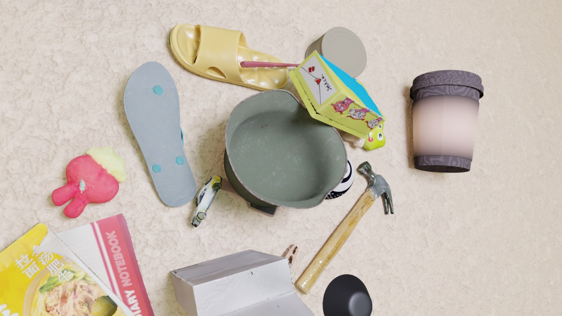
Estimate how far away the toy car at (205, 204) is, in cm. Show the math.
Edge pixels: (218, 175), (192, 225)
Actual size parallel to the image plane ≈ 10.6 cm
Size in the image = √((218 − 192)² + (225 − 175)²) = 56 px
Focal length ≈ 400 px
Depth = focal length × actual size ÷ size in the image = 400 × 10.6 ÷ 56 = 75.7 cm
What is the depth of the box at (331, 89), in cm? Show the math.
Edge pixels: (300, 63), (366, 137)
Actual size parallel to the image plane ≈ 20.8 cm
Size in the image = √((366 − 300)² + (137 − 63)²) = 99 px
Depth = focal length × actual size ÷ size in the image = 400 × 20.8 ÷ 99 = 84.0 cm
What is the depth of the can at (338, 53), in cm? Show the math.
Edge pixels: (309, 44), (365, 67)
Actual size parallel to the image plane ≈ 14.1 cm
Size in the image = √((365 − 309)² + (67 − 44)²) = 61 px
Depth = focal length × actual size ÷ size in the image = 400 × 14.1 ÷ 61 = 92.5 cm
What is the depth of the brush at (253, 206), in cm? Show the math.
Edge pixels: (221, 184), (274, 214)
Actual size parallel to the image plane ≈ 12.4 cm
Size in the image = √((274 − 221)² + (214 − 184)²) = 61 px
Depth = focal length × actual size ÷ size in the image = 400 × 12.4 ÷ 61 = 81.3 cm
